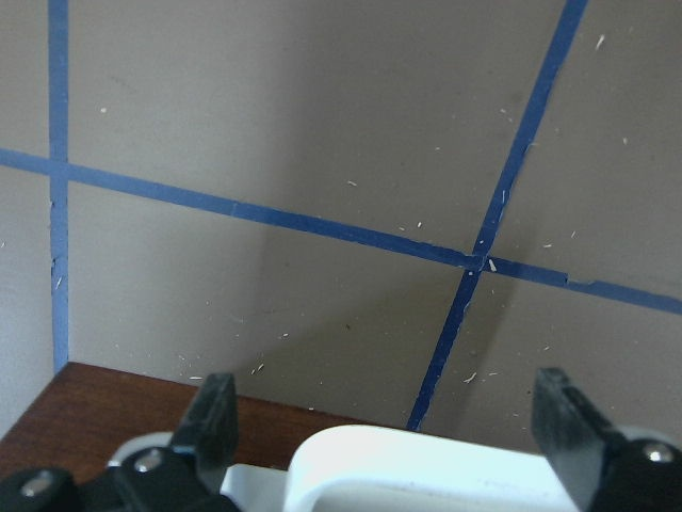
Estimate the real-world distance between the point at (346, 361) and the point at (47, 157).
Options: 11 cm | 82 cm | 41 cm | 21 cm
21 cm
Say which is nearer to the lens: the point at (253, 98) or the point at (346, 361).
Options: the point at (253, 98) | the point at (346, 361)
the point at (253, 98)
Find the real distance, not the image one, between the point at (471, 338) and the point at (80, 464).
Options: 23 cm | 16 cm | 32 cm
23 cm
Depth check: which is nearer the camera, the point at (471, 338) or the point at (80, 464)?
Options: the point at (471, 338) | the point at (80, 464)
the point at (80, 464)
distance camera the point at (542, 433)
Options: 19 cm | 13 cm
13 cm
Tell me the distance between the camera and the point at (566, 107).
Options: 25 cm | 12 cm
25 cm
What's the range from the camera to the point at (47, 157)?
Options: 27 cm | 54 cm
27 cm
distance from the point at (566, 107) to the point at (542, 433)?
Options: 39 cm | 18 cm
18 cm
